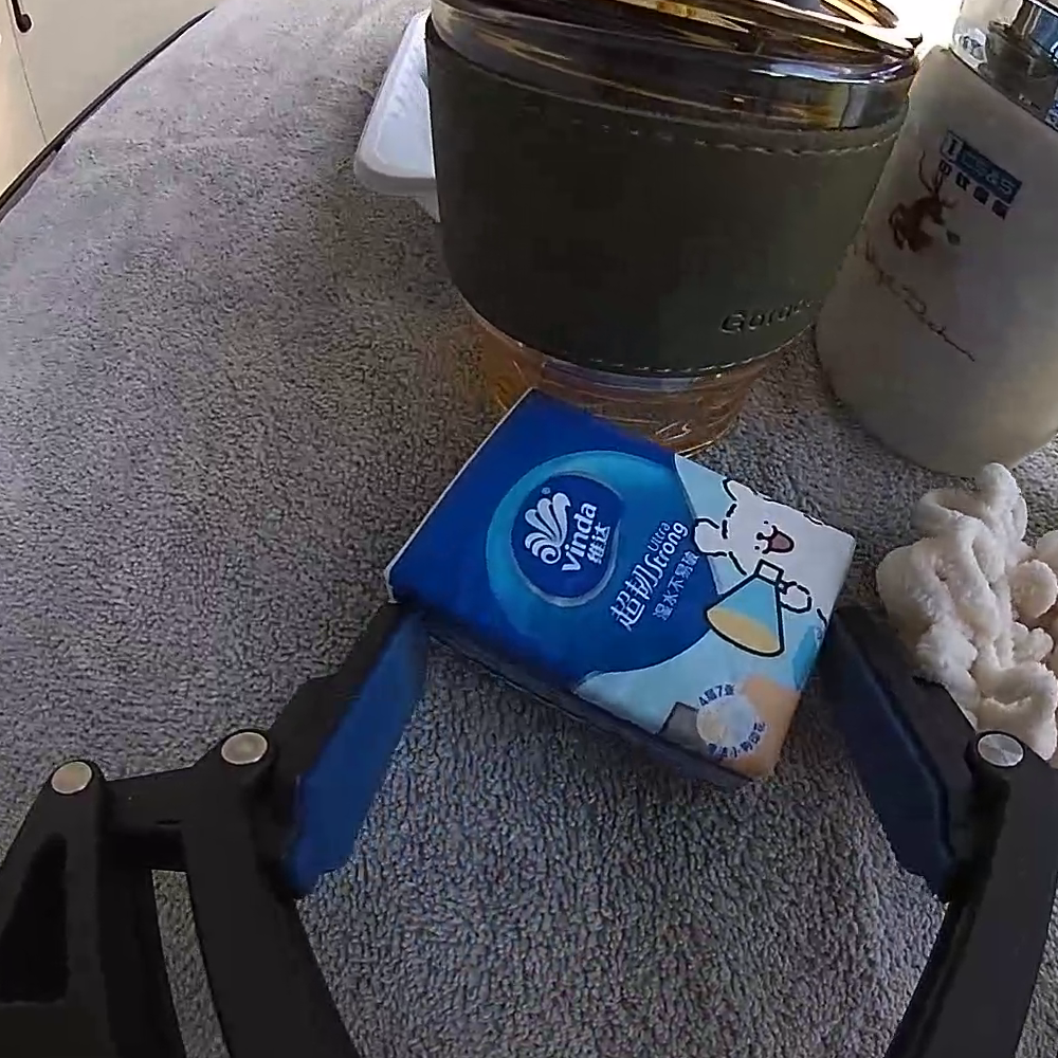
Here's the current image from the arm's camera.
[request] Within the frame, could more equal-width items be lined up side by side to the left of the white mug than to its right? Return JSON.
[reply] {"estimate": "yes"}
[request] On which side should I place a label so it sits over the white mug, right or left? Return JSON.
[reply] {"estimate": "right"}
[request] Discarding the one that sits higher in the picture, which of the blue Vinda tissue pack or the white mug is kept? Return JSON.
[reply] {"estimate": "the blue Vinda tissue pack"}
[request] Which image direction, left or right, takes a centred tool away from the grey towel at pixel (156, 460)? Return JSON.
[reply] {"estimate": "right"}
